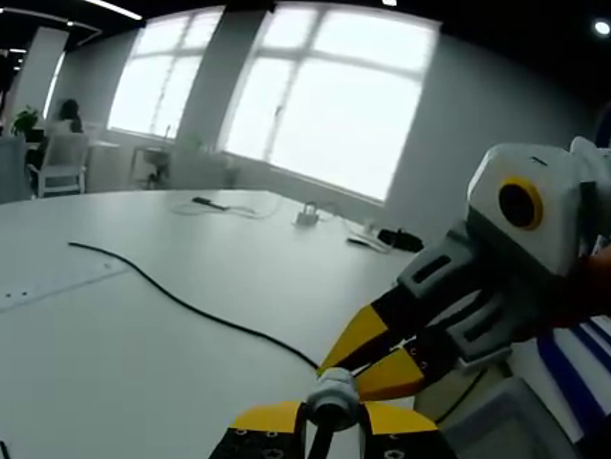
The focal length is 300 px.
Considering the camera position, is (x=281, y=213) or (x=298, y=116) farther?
(x=298, y=116)

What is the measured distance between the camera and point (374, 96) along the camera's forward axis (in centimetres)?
236.0

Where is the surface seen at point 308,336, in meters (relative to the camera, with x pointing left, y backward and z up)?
(-0.003, -0.501, -0.188)

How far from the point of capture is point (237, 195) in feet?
5.55

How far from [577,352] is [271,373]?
1.83 metres

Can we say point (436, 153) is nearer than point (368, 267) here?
No

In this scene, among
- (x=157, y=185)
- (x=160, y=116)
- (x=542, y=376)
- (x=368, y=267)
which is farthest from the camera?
(x=160, y=116)

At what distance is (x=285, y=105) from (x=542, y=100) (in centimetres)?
231.7

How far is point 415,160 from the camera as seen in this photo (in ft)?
7.24

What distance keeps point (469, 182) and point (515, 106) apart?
0.80 m

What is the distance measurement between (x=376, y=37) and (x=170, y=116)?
2.59 meters

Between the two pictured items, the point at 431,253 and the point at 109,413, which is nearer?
the point at 431,253

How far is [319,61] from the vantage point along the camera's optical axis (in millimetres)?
2556

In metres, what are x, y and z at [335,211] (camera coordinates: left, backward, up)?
(-0.246, -2.495, 0.156)

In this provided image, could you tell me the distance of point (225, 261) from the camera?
720mm

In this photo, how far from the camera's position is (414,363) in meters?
0.13

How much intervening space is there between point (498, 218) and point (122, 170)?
12.931 feet

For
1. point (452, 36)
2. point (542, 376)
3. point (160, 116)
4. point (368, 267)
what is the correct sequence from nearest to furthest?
point (368, 267) < point (542, 376) < point (452, 36) < point (160, 116)

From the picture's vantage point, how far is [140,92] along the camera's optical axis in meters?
3.64

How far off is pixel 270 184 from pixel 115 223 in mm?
2104

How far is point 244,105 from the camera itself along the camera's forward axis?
293.7cm

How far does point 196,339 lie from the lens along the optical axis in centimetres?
40.2

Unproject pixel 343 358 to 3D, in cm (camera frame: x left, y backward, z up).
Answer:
(-1.9, -14.5, -6.7)
